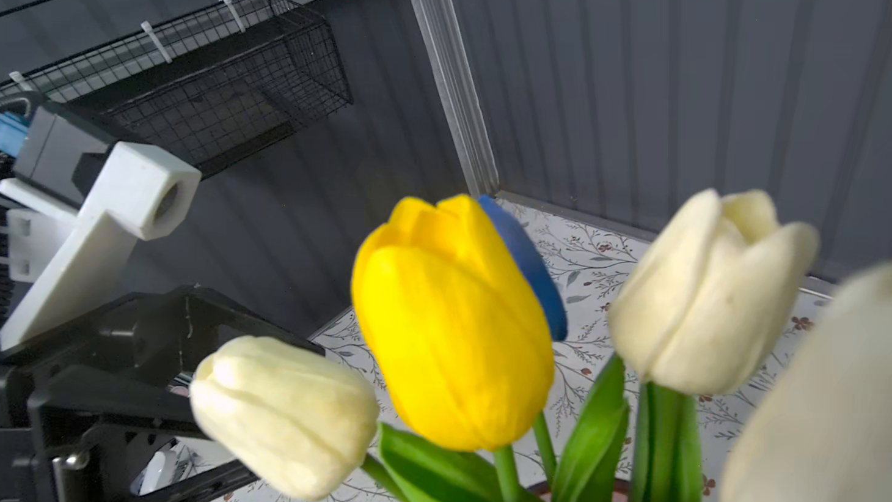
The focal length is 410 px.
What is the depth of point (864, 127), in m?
0.34
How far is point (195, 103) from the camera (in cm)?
48.7
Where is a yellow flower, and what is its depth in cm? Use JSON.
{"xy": [446, 304], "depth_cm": 6.9}
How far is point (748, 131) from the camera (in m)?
0.41
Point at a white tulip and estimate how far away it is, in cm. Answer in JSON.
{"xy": [698, 314], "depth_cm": 8.2}
